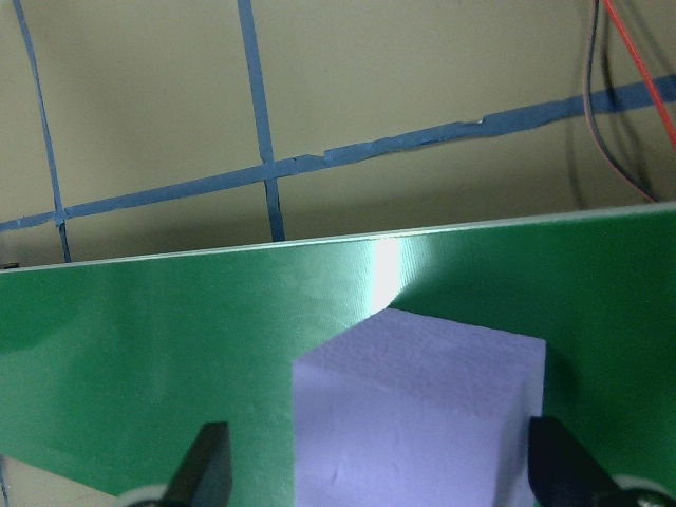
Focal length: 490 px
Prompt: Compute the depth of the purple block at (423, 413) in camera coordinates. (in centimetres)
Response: 13 centimetres.

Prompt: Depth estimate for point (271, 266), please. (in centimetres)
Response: 21 centimetres.

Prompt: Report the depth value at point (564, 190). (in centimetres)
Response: 21 centimetres.

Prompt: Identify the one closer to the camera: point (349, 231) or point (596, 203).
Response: Point (596, 203).

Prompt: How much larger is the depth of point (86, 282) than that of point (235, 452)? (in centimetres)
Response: 5 centimetres.

